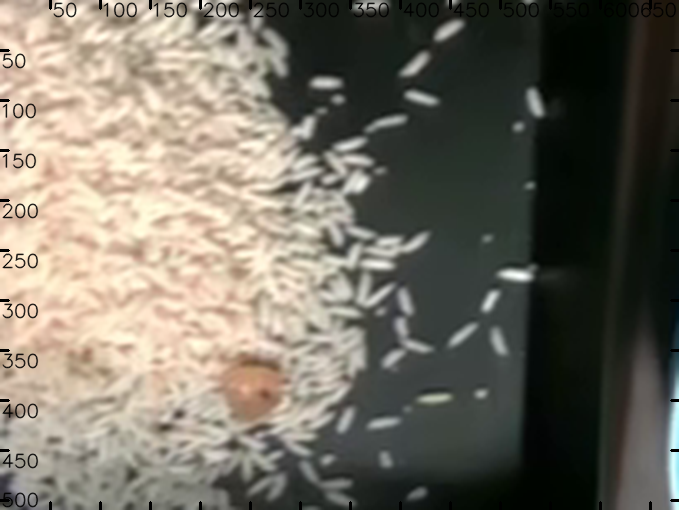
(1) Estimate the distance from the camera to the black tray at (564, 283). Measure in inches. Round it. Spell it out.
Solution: nine inches
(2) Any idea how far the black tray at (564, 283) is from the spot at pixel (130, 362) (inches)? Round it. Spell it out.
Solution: four inches
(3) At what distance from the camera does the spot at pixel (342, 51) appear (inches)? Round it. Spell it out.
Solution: nine inches
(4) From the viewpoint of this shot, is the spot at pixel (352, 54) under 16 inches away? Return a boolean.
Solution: true
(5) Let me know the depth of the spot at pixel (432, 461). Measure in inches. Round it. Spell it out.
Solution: nine inches
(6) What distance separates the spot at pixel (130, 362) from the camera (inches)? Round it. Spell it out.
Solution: nine inches
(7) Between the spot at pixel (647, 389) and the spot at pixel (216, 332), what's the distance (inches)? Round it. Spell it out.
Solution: four inches
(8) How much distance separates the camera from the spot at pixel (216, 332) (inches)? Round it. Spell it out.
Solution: nine inches
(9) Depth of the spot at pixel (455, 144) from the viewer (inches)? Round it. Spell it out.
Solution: nine inches
